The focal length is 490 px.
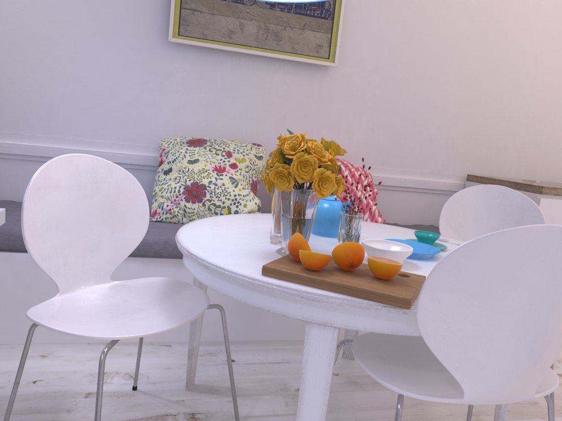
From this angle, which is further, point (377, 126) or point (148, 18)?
point (377, 126)

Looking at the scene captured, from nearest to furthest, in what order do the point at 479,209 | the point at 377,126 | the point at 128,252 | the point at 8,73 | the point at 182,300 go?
the point at 182,300 < the point at 128,252 < the point at 479,209 < the point at 8,73 < the point at 377,126

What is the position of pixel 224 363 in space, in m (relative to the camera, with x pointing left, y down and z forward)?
(0.24, 0.64, 2.03)

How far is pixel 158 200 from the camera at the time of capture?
238cm

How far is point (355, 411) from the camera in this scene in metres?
1.77

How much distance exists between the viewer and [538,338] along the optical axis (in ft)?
3.28

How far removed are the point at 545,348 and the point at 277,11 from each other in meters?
2.28

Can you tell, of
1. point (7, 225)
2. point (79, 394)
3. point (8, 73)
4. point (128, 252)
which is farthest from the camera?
point (8, 73)

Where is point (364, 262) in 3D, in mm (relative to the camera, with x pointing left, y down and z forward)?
(-236, 147, 1381)

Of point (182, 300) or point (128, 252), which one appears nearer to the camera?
point (182, 300)

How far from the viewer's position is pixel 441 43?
10.1 ft

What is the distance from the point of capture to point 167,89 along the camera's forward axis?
8.85ft

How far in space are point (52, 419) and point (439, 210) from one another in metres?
2.60

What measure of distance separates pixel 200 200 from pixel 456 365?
1.59 metres

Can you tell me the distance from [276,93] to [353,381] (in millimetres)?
1669

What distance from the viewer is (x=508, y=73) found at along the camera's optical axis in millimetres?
3248

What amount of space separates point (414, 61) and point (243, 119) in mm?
1156

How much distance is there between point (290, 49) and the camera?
2.77 m

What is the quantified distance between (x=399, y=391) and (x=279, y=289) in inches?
13.3

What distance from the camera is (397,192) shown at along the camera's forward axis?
3.18 m

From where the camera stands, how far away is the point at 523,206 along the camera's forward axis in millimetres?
2152

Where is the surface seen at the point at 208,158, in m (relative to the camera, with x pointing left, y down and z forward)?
(0.37, -0.26, 2.48)

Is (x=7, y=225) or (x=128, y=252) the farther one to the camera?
(x=7, y=225)
